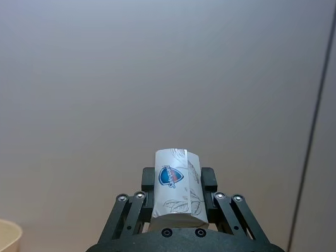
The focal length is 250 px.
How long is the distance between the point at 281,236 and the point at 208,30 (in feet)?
1.162

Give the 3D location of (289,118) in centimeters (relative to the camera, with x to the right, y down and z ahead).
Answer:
(19.1, -1.2, 39.3)

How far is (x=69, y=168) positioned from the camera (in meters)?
0.445

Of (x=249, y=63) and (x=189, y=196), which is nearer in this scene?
(x=189, y=196)

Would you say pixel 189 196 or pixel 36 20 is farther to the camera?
pixel 36 20

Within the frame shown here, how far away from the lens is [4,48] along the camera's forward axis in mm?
461

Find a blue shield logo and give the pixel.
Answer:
[169, 176]

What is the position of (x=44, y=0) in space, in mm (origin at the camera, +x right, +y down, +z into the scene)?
(-225, -230, 447)

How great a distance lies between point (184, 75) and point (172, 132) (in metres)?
0.098

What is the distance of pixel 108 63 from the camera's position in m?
0.433

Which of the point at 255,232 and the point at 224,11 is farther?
the point at 224,11

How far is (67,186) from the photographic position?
44.6 cm

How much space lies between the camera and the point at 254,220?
138 millimetres

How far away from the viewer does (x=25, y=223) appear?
459 millimetres

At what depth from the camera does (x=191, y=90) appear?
0.414 m

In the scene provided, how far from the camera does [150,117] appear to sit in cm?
42.4

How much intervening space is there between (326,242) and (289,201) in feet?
0.271

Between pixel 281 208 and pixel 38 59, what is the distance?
0.493 m
